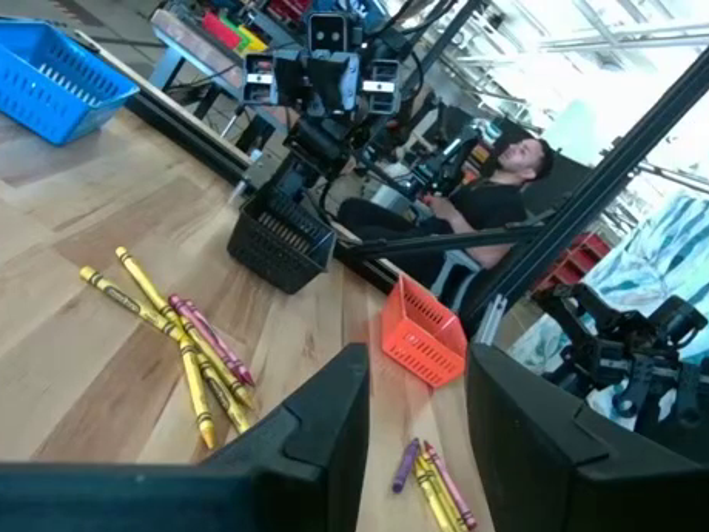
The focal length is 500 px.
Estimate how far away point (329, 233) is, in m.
0.667
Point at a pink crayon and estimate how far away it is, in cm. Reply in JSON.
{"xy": [430, 452], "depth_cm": 48.3}
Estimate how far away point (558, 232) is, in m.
0.751
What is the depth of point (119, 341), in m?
0.335
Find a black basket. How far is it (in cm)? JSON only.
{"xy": [279, 244], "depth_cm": 52.7}
